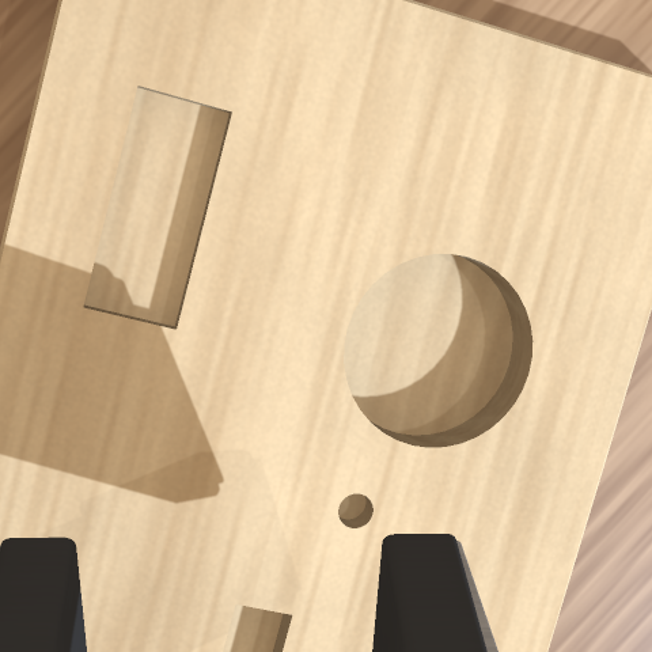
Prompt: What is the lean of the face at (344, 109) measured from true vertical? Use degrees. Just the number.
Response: 90

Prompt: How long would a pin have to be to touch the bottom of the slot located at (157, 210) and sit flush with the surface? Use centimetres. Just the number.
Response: 0.3

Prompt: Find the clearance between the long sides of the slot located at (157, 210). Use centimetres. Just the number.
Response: 1.3

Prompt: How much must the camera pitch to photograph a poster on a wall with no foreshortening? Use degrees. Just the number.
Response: 74

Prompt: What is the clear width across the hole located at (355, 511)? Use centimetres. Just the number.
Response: 0.5

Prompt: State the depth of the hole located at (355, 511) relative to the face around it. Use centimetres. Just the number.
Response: 0.4

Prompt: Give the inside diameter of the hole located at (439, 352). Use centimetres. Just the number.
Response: 2.8

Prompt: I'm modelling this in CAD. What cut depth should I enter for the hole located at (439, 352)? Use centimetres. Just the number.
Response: 0.7

